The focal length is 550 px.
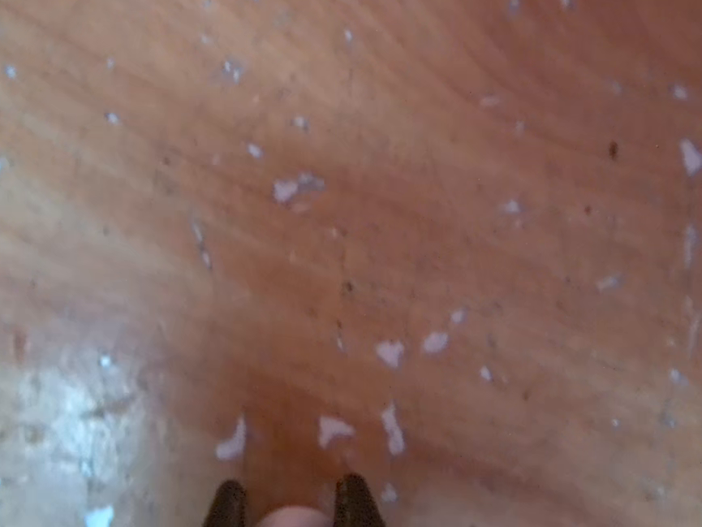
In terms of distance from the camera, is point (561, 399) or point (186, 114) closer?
point (186, 114)

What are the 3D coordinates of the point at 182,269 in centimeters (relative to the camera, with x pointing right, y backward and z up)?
(-3.0, -9.4, -0.1)

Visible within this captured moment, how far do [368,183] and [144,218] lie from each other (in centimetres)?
3.9

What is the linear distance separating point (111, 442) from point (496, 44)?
0.095 meters

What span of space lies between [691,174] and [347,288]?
0.210 ft

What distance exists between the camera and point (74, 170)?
88 mm

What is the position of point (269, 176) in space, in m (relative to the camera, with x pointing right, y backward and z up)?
(-0.014, -0.093, 0.014)

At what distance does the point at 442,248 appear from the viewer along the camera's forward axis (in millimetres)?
99

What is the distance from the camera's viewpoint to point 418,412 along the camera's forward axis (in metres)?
0.105

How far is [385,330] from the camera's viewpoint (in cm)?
10.1

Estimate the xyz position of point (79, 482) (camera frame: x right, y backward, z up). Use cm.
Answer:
(-5.0, -10.0, -3.7)

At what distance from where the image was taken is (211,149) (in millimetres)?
90

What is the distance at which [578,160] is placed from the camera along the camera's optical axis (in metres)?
0.099

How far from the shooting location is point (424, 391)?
10.5 cm

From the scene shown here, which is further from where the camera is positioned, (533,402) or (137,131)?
(533,402)

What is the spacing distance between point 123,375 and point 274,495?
3.5 cm

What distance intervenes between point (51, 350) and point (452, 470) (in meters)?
0.076

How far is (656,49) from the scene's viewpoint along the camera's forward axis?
0.097 m

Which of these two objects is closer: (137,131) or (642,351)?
(137,131)

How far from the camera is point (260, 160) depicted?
0.092 meters

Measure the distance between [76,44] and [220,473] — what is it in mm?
75
